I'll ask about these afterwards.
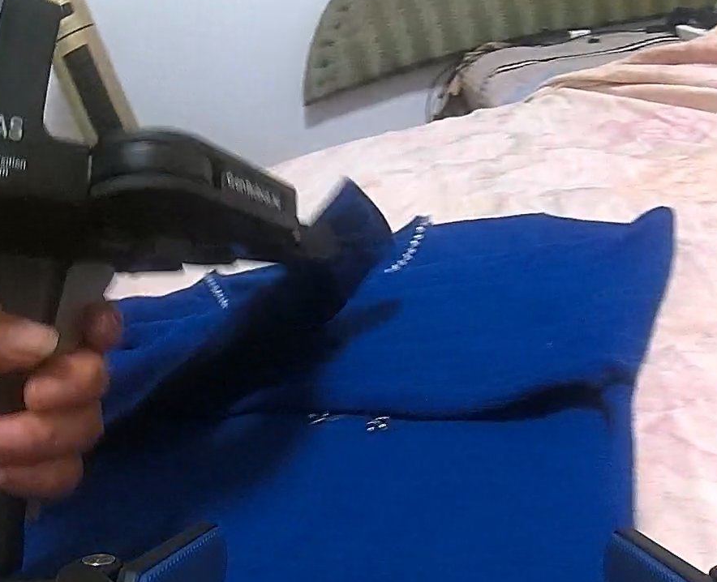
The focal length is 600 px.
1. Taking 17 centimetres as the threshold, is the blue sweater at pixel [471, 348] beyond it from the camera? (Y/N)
Y
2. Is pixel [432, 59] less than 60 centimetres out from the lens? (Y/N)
N
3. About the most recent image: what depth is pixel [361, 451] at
25.9 centimetres
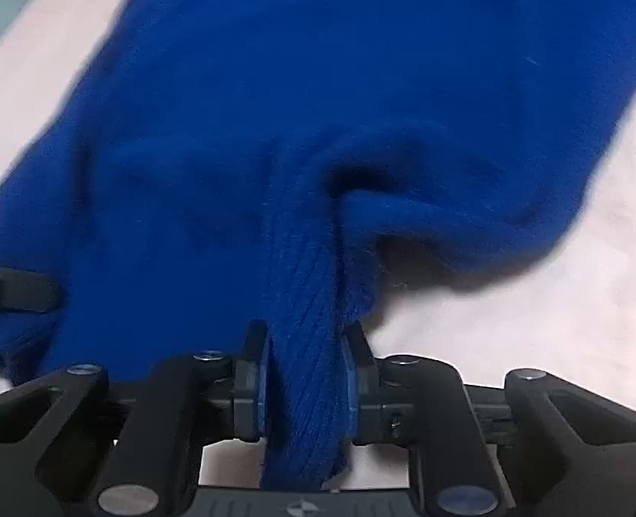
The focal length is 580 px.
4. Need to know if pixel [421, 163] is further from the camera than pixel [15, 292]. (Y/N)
N
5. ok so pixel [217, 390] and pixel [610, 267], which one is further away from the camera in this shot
Pixel [610, 267]
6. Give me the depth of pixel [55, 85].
47.2 centimetres
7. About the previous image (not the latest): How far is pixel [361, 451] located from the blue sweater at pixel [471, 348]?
7.3 centimetres
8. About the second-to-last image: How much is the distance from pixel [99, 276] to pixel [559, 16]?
145.9 centimetres
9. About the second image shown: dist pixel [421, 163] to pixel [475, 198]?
2.1 centimetres
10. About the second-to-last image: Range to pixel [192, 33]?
144.2 centimetres
